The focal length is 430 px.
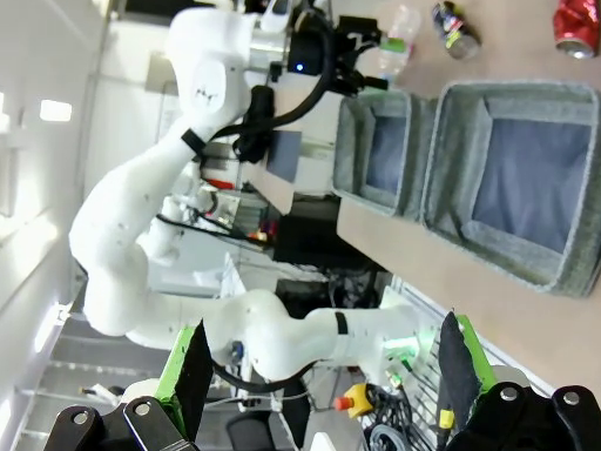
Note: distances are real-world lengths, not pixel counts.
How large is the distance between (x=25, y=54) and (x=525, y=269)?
3.656 metres

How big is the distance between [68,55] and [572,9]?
15.982 feet

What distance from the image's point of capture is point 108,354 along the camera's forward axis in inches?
166.22

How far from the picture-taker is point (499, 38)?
57.6cm

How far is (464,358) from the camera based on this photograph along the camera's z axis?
0.412 feet

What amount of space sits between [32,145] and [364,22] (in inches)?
146.60

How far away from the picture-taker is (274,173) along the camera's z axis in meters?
2.203

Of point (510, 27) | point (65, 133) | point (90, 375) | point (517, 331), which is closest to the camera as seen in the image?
point (517, 331)

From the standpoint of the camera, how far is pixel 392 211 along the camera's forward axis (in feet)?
2.382

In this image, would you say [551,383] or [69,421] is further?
[551,383]

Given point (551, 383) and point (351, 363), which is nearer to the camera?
point (551, 383)

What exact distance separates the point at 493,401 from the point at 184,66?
60.7cm

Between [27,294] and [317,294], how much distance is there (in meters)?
2.678

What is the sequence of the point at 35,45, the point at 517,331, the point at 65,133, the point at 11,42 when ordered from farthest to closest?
the point at 65,133 → the point at 35,45 → the point at 11,42 → the point at 517,331

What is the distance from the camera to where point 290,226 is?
1943mm

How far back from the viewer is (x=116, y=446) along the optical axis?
98mm

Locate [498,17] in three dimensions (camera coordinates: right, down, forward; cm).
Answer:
(31.3, -32.5, 57.4)

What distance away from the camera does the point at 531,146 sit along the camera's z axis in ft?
1.674

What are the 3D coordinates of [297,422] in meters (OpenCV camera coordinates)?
(-0.013, 1.236, 2.528)

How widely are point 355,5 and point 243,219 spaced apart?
7.444ft

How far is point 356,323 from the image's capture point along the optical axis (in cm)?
91.4

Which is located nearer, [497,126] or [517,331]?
[517,331]

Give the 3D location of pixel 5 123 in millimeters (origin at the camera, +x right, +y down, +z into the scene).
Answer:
(-2171, -741, 2594)
